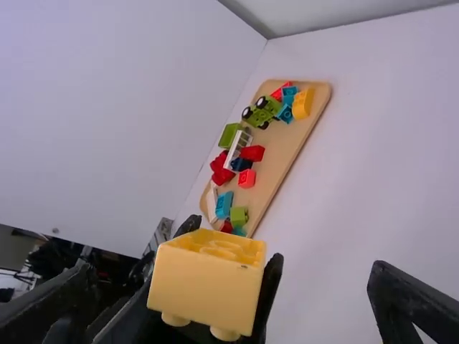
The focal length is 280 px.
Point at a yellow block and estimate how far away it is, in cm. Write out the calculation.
Location: (208, 272)
Edges: (153, 272), (258, 293)
Apparent size = √((258 − 153)² + (293 − 272)²) = 107 px
Actual size ≈ 3.0 cm
Depth = focal length × actual size ÷ apparent size = 280 × 3.0 ÷ 107 = 7.9 cm
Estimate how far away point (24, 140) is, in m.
0.684
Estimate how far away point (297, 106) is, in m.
0.540
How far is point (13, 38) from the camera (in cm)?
61.5
